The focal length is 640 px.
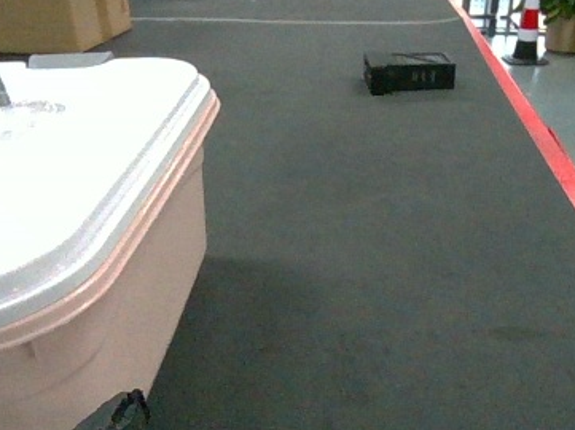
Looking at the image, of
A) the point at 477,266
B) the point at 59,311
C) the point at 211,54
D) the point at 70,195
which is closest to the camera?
the point at 59,311

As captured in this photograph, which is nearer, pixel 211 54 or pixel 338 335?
pixel 338 335

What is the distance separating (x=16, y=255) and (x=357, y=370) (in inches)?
9.70

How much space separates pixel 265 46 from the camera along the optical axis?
1312mm

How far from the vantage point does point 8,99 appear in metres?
0.431

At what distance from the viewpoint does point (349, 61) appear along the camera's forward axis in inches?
47.32

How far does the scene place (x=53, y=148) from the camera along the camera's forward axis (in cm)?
35.9

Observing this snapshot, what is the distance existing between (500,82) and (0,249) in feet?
3.142

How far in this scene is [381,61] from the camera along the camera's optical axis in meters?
1.023

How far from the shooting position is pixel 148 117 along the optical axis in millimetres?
399

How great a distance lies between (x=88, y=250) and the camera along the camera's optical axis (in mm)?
276

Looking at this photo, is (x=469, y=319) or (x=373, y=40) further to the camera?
(x=373, y=40)

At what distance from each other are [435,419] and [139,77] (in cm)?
31.3

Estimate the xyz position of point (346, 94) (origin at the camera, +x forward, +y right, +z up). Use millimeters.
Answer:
(1007, 93, 186)

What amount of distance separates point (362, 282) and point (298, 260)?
6.5 cm

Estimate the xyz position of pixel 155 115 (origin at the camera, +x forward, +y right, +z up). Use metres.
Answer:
(0.399, -0.079, 0.059)

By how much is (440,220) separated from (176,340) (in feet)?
0.966

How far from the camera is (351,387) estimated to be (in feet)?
1.352

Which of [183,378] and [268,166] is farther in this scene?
[268,166]

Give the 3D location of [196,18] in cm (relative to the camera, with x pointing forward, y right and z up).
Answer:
(161.3, -21.8, 47.6)

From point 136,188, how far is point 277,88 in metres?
0.748

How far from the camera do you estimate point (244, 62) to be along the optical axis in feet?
3.954

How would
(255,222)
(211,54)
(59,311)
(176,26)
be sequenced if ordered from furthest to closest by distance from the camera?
(176,26), (211,54), (255,222), (59,311)
